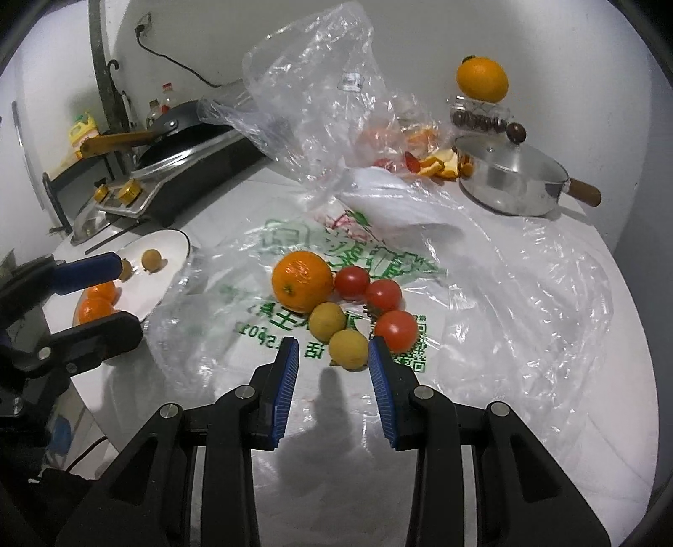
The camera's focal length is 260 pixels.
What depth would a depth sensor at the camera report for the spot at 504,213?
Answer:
261 millimetres
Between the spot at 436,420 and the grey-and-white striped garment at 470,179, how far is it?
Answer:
I don't see any grey-and-white striped garment in this image.
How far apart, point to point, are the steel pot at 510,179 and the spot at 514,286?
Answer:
164 millimetres
